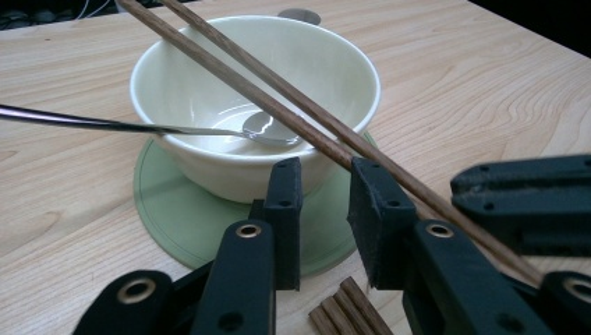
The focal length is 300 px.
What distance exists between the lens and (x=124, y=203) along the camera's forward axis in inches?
8.90

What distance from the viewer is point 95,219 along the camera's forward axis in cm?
21.4

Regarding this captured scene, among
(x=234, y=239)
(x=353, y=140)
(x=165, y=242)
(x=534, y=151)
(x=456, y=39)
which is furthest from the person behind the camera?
(x=456, y=39)

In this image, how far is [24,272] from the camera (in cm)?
18.5

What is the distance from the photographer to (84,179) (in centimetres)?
23.5

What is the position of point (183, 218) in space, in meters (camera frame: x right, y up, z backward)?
(-0.080, -0.036, -0.216)

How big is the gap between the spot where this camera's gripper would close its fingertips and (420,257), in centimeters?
5.1

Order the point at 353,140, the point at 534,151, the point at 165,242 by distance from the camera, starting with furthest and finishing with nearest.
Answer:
1. the point at 534,151
2. the point at 165,242
3. the point at 353,140

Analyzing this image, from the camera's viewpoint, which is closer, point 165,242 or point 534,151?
point 165,242

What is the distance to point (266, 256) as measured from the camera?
6.3 cm

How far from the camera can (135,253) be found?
20.0 centimetres

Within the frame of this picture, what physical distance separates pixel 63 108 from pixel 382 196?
0.326m

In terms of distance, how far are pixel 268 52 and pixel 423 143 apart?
0.530ft

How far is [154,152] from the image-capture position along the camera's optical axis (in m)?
0.256

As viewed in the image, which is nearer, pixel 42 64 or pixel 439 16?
pixel 42 64

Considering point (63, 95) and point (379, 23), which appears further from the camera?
point (379, 23)

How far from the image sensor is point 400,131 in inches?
11.43

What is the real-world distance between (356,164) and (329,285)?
0.113 metres

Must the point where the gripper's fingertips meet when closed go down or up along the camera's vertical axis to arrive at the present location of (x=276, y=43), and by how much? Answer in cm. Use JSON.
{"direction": "up", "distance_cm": 10.5}

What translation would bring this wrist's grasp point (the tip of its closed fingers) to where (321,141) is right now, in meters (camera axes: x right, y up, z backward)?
(0.002, 0.019, -0.023)

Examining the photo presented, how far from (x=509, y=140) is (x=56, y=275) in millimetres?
386

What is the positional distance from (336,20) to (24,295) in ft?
1.520

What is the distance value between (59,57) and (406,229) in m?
0.419

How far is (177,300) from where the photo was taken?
62mm

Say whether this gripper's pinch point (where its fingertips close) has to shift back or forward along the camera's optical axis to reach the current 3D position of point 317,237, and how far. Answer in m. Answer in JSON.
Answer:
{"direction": "forward", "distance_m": 0.094}

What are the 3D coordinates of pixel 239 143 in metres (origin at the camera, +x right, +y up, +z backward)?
(-0.046, 0.020, -0.248)

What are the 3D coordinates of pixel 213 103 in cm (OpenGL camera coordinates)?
(-6.7, 5.2, -24.8)
